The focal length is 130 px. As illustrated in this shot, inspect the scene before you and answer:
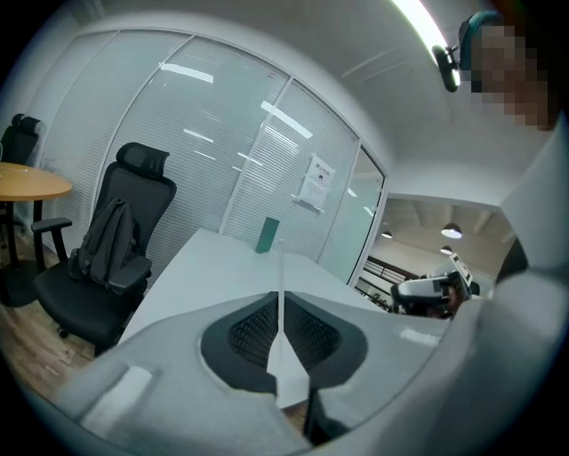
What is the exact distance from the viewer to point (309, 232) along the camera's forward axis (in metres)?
1.34

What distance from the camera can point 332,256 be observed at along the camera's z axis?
1.58 meters

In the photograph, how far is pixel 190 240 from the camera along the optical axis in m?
0.63

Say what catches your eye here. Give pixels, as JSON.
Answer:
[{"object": "card", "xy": [282, 307]}]

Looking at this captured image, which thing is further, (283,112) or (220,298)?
(283,112)

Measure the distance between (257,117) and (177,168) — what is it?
0.74 metres

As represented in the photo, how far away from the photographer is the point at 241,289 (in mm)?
419

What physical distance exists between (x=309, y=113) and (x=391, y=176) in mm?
1846

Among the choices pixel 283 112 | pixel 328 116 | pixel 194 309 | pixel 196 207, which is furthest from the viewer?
pixel 328 116

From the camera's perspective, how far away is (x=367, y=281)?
1.99 metres

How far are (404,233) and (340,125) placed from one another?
5.75m

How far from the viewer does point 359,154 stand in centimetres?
150.7

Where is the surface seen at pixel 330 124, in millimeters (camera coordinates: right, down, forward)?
(522, -1101, 1204)

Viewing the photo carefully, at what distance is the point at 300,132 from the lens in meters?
1.09

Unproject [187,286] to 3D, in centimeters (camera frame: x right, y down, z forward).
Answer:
(-26.8, 17.1, 31.4)

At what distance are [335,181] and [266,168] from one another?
2.571 feet

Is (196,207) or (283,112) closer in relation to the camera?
(196,207)

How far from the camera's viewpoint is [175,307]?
228mm
